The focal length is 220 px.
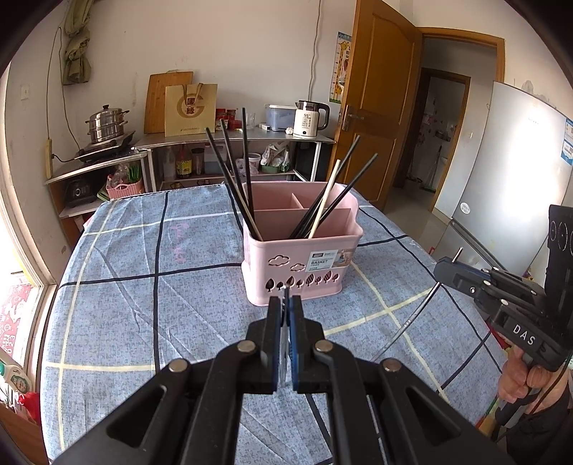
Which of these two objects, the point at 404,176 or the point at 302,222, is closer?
the point at 302,222

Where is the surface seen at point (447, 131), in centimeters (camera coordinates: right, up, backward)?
(285.8, 199.8, -263.2)

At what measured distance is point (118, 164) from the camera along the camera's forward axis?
938 millimetres

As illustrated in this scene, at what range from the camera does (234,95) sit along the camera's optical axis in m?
1.26

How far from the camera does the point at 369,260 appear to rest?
397 millimetres

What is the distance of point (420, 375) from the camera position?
21.8 cm

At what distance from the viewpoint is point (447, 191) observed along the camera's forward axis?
2226 mm

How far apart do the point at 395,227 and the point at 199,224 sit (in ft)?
1.51

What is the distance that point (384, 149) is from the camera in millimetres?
1539

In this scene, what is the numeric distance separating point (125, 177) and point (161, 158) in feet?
1.01

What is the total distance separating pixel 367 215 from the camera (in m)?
0.54

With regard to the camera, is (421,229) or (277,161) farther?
(421,229)

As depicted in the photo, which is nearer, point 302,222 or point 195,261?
point 302,222

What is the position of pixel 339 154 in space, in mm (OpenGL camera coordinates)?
(381, 618, -1370)

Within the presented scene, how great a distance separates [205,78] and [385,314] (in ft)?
5.37

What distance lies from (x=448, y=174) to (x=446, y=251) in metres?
2.04

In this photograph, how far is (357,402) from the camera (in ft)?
0.17

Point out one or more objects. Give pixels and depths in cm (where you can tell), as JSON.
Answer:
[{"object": "silvery chopstick", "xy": [285, 336]}, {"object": "pink basket", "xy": [301, 250], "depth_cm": 25.6}, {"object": "bench", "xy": [143, 250], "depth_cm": 33.9}]
